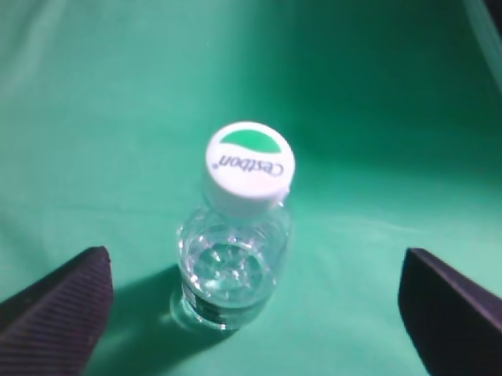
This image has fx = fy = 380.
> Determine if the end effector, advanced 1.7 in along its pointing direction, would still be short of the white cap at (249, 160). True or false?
false
